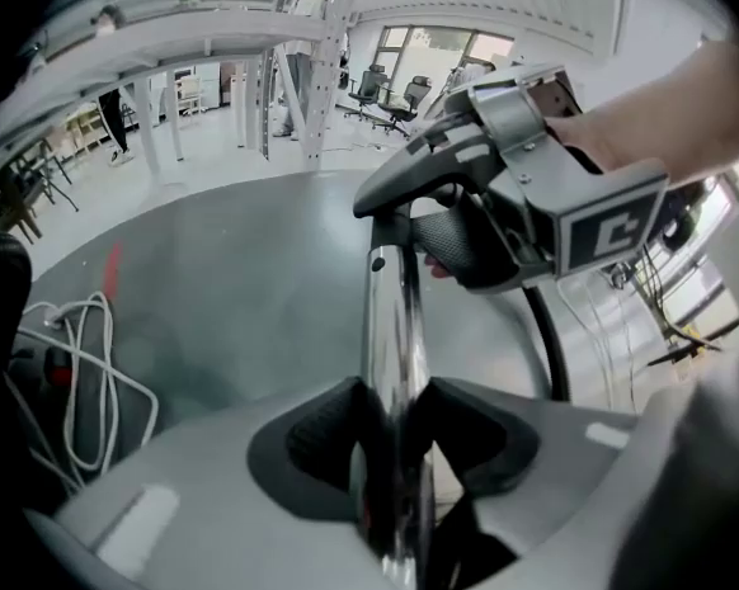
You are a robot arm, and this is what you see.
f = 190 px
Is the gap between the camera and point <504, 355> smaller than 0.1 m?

no

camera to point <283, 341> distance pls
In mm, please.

213 mm

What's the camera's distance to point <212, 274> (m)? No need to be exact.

0.23 m

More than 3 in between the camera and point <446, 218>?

yes

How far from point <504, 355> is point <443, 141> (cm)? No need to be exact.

32 cm

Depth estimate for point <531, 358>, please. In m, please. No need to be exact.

0.27 m

